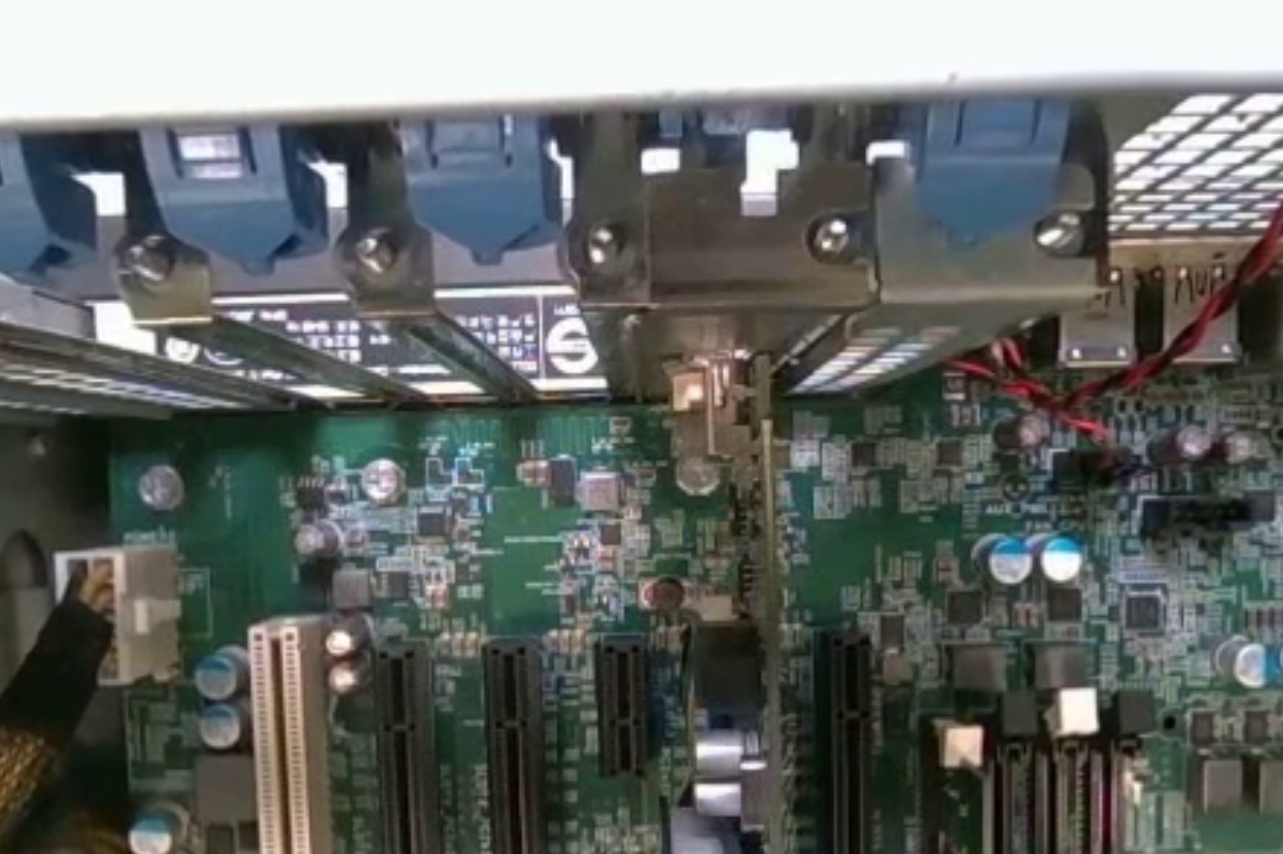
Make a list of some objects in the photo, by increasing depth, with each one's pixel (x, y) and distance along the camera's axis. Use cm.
blue plastic clip: [984, 167], 8.9 cm
blue plastic clip: [249, 196], 9.1 cm
blue plastic clip: [491, 187], 9.1 cm
white power connector: [138, 590], 19.7 cm
blue silver capacitor: [1059, 558], 20.6 cm
blue silver capacitor: [1004, 561], 20.8 cm
blue silver capacitor: [223, 674], 21.1 cm
blue silver capacitor: [225, 727], 21.1 cm
black expansion slot: [622, 703], 21.2 cm

